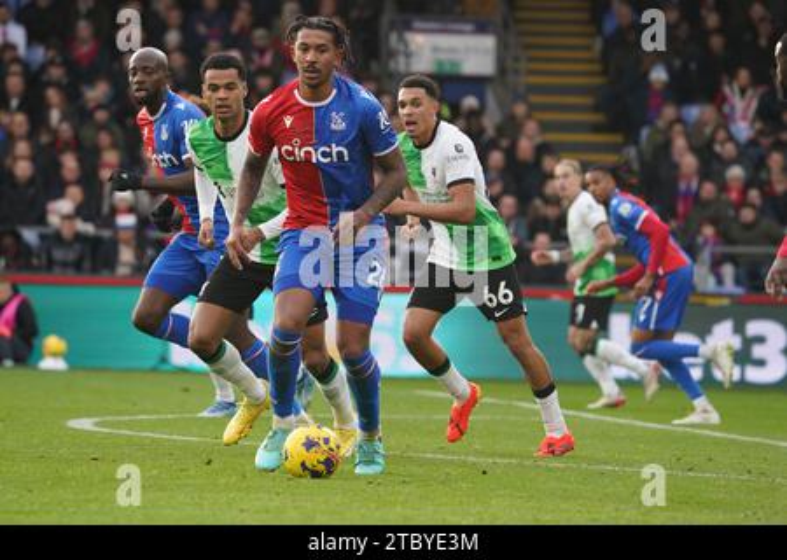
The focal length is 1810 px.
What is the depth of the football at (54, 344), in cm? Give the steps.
Edges: (41, 345), (67, 345)
True span ~ 31.5 cm
Apparent span = 67 - 41 = 26 px
Depth = focal length * true span / apparent span = 1810 * 31.5 / 26 = 2192.9 cm
